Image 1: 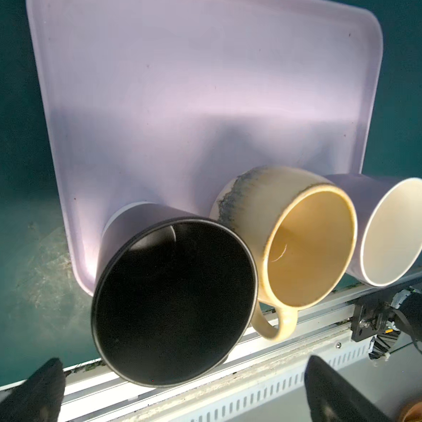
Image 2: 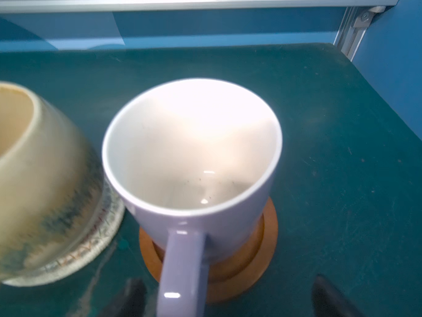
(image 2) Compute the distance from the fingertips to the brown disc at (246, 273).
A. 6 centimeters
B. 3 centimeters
A
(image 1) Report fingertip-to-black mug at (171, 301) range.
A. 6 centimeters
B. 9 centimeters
B
